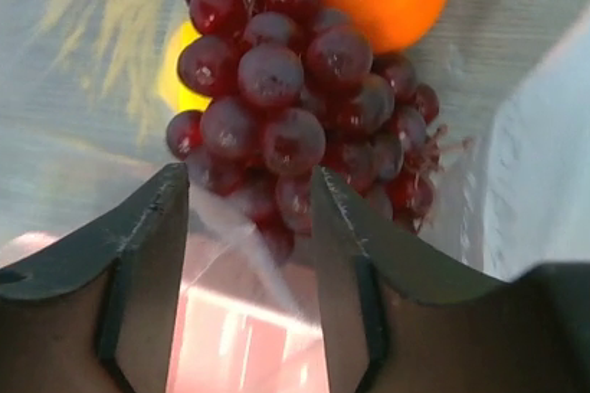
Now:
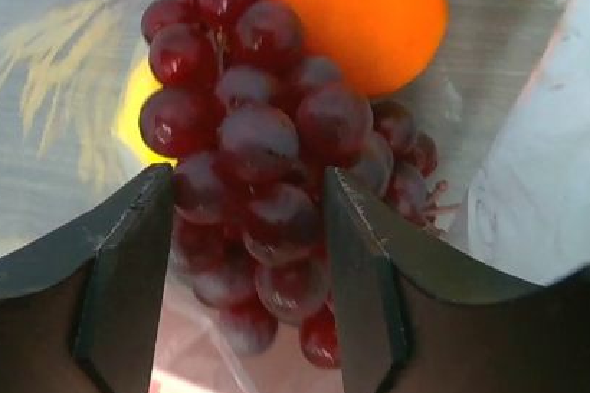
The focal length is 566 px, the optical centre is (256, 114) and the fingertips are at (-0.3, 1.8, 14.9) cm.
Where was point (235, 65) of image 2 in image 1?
[262, 12]
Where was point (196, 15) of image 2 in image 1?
out of view
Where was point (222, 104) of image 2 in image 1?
[250, 45]
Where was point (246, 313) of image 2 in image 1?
[267, 229]
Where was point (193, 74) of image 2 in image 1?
[227, 23]
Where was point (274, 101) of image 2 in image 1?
[291, 43]
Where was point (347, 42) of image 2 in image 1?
[360, 0]
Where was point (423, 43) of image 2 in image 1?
out of view
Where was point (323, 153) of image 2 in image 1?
[328, 85]
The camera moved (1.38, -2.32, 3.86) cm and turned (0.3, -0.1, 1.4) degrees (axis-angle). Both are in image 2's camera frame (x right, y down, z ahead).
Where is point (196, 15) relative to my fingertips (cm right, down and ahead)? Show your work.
Same point in image 1: out of view, so can't triangulate
Depth by eye: about 17.9 cm
Right of the camera = (x - centre x) * depth / focal length = (196 - 256) * 17.9 / 566 = -1.9 cm
Down from the camera = (y - centre y) * depth / focal length = (15 - 114) * 17.9 / 566 = -3.1 cm
Offset = (right, down, depth) - fingertips = (-1.9, -3.1, 17.9) - (-0.3, 1.8, 14.9) = (-1.6, -4.9, 3.0) cm
Between the fingers? no
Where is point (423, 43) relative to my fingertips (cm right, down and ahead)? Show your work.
Same point in image 1: out of view, so can't triangulate
Depth by eye: about 18.5 cm
Right of the camera = (x - centre x) * depth / focal length = (423 - 256) * 18.5 / 566 = 5.5 cm
Down from the camera = (y - centre y) * depth / focal length = (43 - 114) * 18.5 / 566 = -2.3 cm
Offset = (right, down, depth) - fingertips = (5.5, -2.3, 18.5) - (-0.3, 1.8, 14.9) = (5.8, -4.1, 3.6) cm
Between the fingers? no
